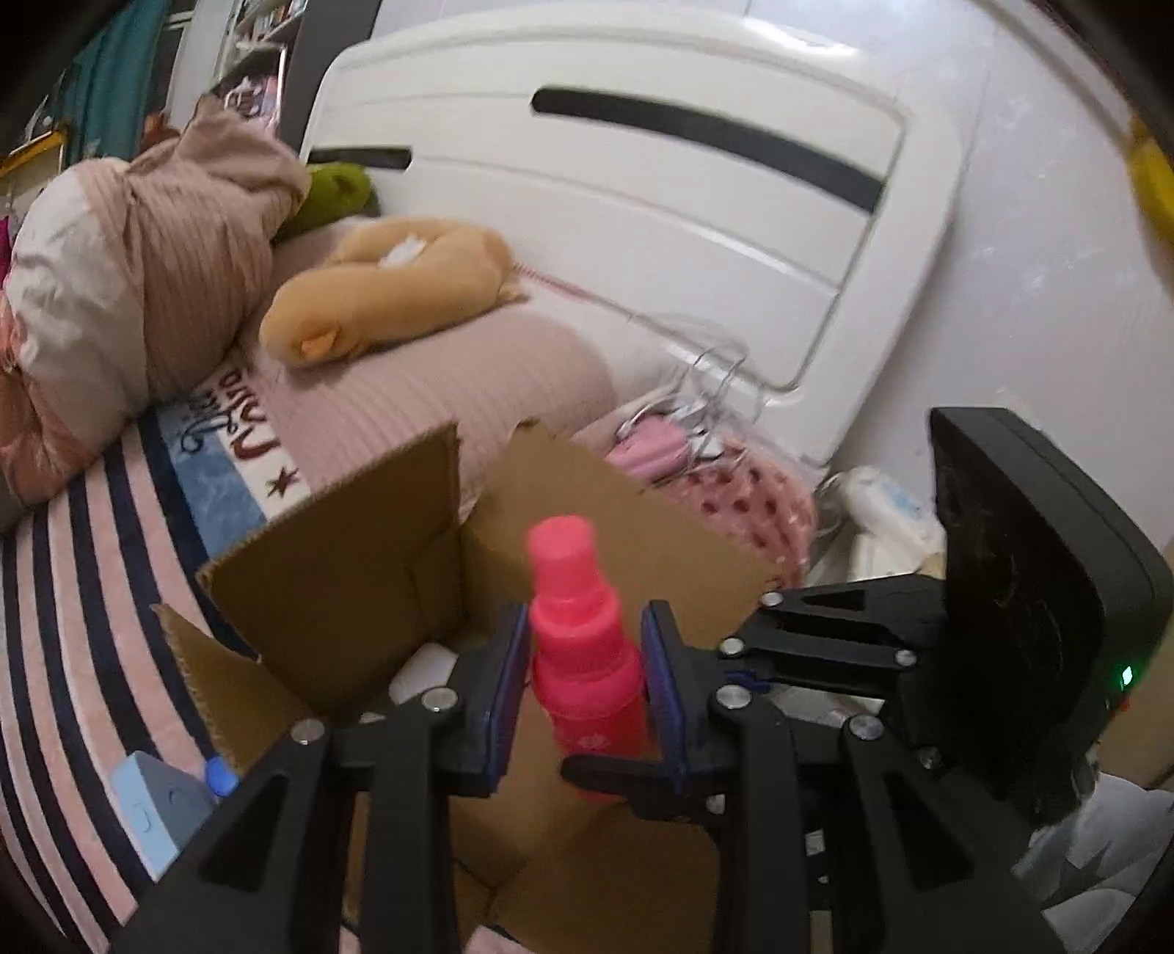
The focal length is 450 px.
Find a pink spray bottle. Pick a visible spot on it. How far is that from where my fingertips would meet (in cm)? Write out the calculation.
Where the fingertips would meet: pixel (584, 613), depth: about 13.1 cm
Pink spray bottle: pixel (588, 677), depth: about 10.0 cm
Forward = object depth - fingertip depth = 10.0 - 13.1 = -3.1 cm
Right of the fingertips: about 0.1 cm
Down from the fingertips: about 0.8 cm
Total distance = sqrt(forward^2 + right^2 + down^2) = sqrt((-3.1)^2 + 0.1^2 + 0.8^2) = 3.2 cm
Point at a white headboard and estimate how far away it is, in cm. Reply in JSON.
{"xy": [731, 173], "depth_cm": 43.3}
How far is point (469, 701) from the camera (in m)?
0.079
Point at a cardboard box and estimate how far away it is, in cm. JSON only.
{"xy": [368, 571], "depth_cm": 19.5}
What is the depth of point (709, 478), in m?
0.483
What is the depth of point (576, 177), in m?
0.533
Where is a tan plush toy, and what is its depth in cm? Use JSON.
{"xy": [401, 279], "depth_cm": 40.1}
